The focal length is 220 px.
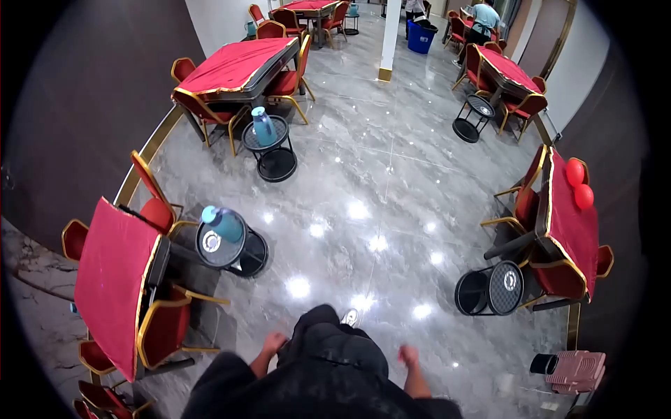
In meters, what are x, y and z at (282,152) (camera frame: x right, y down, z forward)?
(-0.397, -0.486, 1.874)

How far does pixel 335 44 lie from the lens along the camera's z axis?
2704 millimetres

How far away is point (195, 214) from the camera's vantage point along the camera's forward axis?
1645 mm

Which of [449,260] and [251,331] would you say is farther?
[449,260]

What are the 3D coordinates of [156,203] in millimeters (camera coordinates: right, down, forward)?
(-1136, -22, 1104)

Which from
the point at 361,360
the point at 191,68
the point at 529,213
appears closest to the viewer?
the point at 361,360

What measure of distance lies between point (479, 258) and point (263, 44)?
2.565 metres

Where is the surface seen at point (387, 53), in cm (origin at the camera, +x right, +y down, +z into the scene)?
(67.9, -170.0, 188.6)

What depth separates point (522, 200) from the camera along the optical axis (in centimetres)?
112.1

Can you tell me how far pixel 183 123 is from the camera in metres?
2.095

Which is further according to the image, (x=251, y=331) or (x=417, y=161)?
(x=417, y=161)

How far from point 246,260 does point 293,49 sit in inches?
72.14

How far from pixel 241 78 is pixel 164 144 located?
1.481m

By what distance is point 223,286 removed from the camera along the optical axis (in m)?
1.358

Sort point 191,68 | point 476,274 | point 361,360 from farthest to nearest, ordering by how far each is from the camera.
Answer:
1. point 191,68
2. point 476,274
3. point 361,360

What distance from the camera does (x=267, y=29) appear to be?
163.3 cm

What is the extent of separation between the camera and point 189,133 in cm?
198.2

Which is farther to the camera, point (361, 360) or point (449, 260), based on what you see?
point (449, 260)

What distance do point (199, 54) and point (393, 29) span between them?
2.239 m

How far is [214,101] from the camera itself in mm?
1443

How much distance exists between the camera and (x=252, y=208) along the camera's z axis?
1.647 m

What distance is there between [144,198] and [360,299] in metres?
2.198

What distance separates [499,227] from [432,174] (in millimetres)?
808
